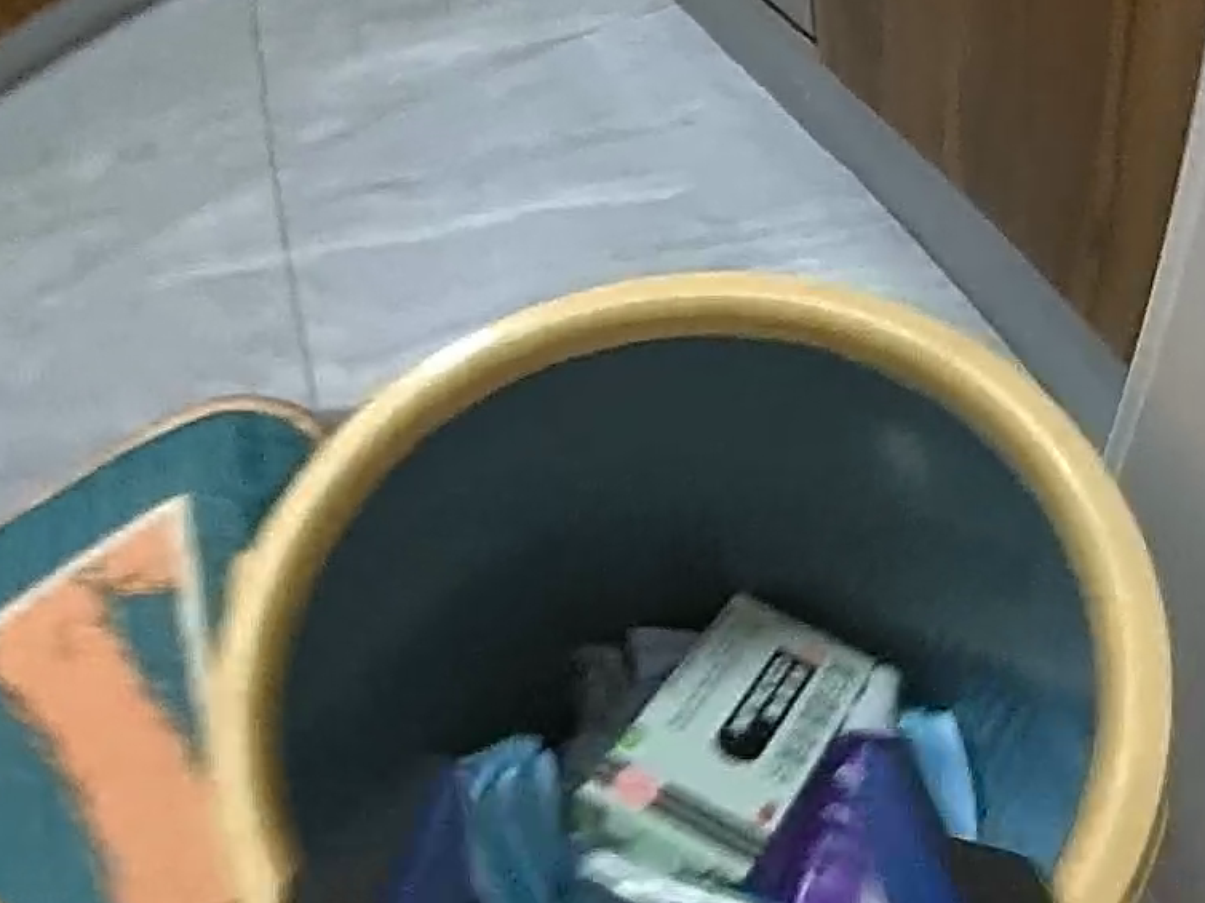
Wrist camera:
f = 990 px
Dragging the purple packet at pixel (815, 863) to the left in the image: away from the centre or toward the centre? toward the centre
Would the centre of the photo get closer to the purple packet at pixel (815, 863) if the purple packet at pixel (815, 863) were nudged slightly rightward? no
